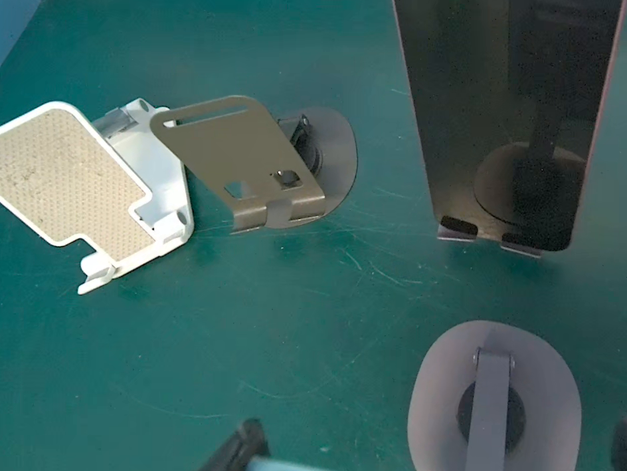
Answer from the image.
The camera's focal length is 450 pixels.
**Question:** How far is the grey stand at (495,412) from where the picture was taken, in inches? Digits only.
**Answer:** 7.8

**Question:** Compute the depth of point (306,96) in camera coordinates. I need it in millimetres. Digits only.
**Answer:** 330

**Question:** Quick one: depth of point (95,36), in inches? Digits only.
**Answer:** 17.6

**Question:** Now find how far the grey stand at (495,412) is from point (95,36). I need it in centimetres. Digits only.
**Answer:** 44.0

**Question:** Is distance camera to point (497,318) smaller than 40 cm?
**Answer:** yes

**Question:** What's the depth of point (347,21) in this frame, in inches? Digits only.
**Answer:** 13.4

